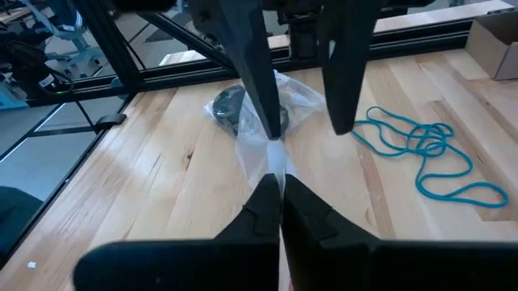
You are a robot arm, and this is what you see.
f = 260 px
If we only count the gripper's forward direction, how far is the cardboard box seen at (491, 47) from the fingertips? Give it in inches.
About 11.5 in along the axis.
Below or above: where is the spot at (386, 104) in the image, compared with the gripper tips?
The spot at (386, 104) appears above the gripper tips in the image.
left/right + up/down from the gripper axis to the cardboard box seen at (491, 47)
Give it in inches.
The in-plane displacement from the gripper axis to the cardboard box seen at (491, 47) amounts to 12.4 in to the right and 2.2 in up.
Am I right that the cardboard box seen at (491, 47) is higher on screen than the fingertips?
Yes.
